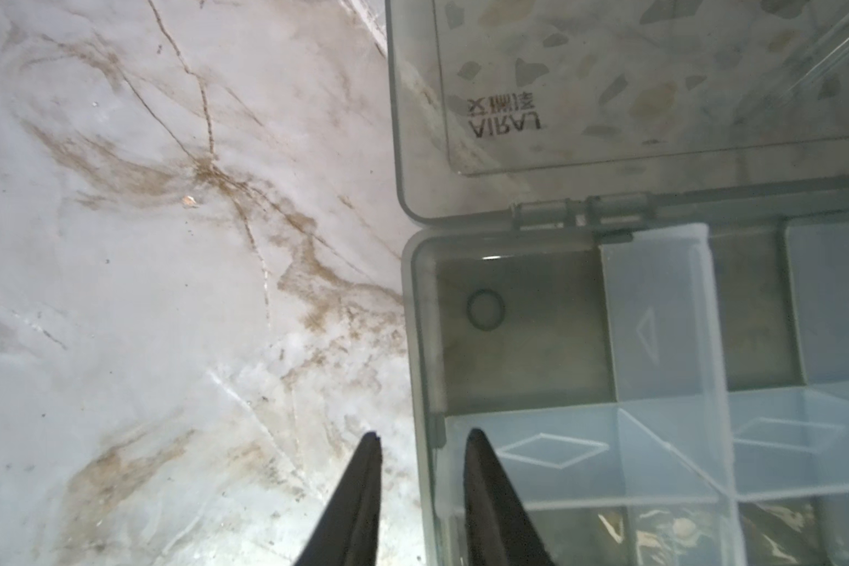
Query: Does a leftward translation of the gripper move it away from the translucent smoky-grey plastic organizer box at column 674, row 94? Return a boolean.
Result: true
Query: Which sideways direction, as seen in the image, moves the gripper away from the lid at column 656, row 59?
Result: left
